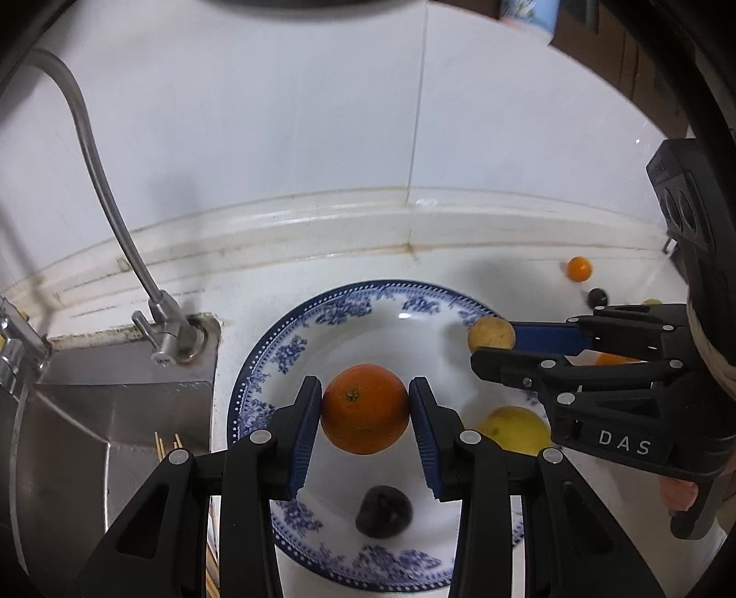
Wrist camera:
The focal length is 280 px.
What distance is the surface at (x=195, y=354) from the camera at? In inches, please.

8.2 in.

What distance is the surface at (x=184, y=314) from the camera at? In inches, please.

8.6 in.

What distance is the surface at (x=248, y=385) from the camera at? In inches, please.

6.5 in.

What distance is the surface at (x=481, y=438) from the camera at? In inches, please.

2.9 in.

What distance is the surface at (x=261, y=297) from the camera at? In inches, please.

9.2 in.

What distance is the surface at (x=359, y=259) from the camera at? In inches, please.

10.6 in.

